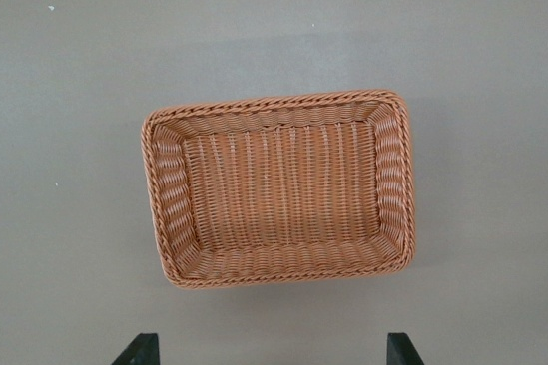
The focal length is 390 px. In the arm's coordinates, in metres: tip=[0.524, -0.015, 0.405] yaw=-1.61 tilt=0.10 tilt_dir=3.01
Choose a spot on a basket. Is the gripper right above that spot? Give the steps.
Basket: at (274, 188)
Going straight down, the gripper lands at: (293, 187)
Error right in the picture ≈ -0.029 m
Error up in the picture ≈ -0.001 m
Picture right, in the arm's axes = (cos(yaw), sin(yaw)) = (cos(-1.61), sin(-1.61)) = (-0.039, -0.999)
Picture up, in the arm's axes = (-sin(yaw), cos(yaw)) = (0.999, -0.039)
Move = error right * picture right + error up * picture up = -0.029 * (-0.039, -0.999) + (-0.001) * (0.999, -0.039) = (0.000, 0.029) m
Goal = tip + move = (0.524, -0.015) + (0.000, 0.029) = (0.524, 0.014) m
Length of the move = sqrt(0.000^2 + 0.029^2) = 0.029 m
Lined up (within 0.02 m)? 0.029 >= 0.02, so no
